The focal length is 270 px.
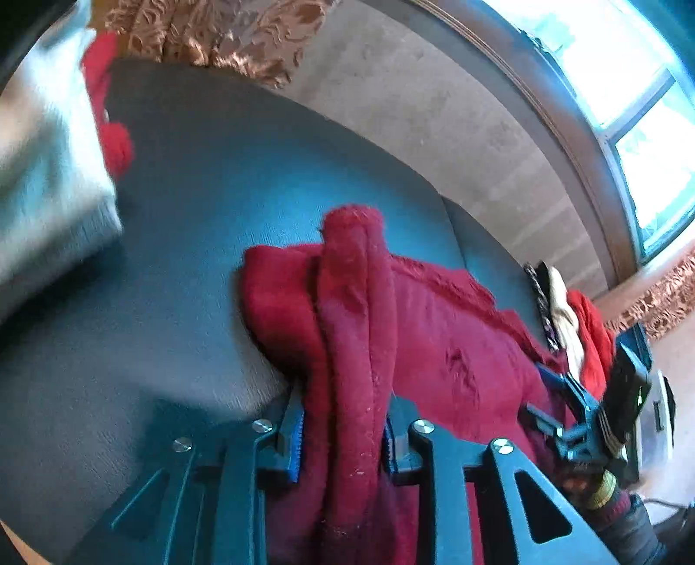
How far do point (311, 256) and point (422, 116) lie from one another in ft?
1.827

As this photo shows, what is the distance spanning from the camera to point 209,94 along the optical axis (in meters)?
0.223

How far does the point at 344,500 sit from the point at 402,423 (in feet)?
0.111

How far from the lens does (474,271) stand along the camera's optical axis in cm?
34.5

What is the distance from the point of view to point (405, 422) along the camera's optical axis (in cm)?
8.7

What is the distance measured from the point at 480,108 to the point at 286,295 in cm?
62.5

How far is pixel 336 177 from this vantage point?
0.258m

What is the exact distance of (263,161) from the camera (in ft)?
0.678

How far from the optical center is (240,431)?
0.247 feet

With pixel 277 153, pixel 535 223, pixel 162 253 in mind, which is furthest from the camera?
pixel 535 223

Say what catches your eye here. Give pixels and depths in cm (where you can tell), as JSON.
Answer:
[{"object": "bright window", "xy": [629, 78]}, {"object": "black padded seat", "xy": [195, 243], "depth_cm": 13.6}]

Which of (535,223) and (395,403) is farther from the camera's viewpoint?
(535,223)

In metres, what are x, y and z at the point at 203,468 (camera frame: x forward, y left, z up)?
(0.060, 0.041, -0.049)

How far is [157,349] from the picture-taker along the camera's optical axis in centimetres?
10.0

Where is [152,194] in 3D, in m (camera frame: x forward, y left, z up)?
(0.132, 0.123, 0.069)

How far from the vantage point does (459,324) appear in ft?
0.625

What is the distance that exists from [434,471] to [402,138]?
0.648m
